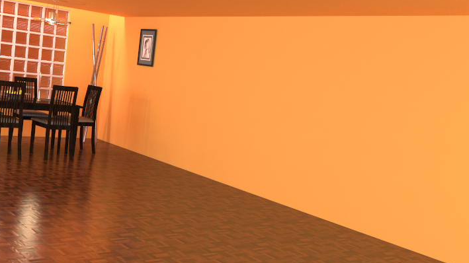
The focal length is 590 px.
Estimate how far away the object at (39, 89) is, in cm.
663.9
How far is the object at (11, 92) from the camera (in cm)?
649.2
